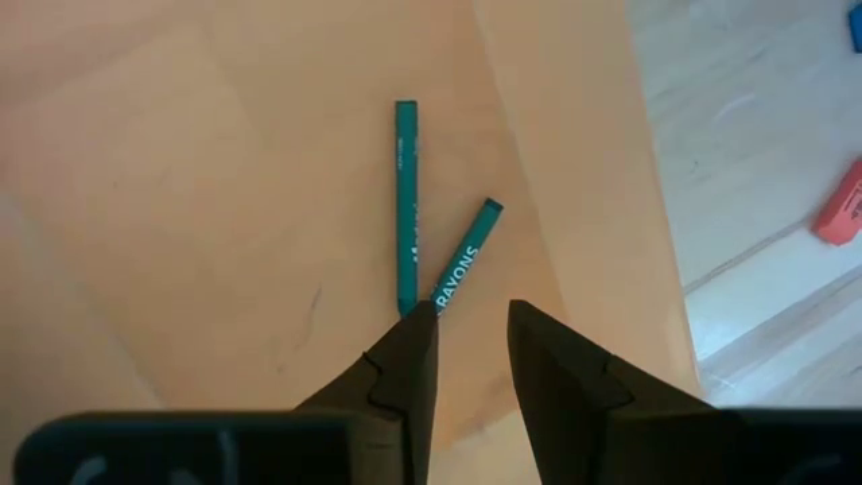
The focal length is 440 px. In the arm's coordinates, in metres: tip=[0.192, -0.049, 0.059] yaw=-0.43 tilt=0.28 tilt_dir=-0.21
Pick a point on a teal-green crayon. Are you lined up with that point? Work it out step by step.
Teal-green crayon: pixel (465, 255)
Going straight down, the gripper lands at: (416, 250)
Offset right in the picture ~ 0.019 m
Offset up in the picture ~ -0.003 m
Picture right, in the arm's axes = (cos(yaw), sin(yaw)) = (cos(-0.43), sin(-0.43)) = (0.909, -0.417)
Picture up, in the arm's axes = (-sin(yaw), cos(yaw)) = (0.417, 0.909)
Move = offset right * picture right + offset up * picture up = 0.019 * (0.909, -0.417) + (-0.003) * (0.417, 0.909) = (0.016, -0.011) m
Goal = tip + move = (0.192, -0.049) + (0.016, -0.011) = (0.208, -0.060) m
Length of the move = sqrt(0.016**2 + (-0.011)**2) = 0.019 m
Lined up (within 0.02 m)? 0.019 < 0.02, so yes
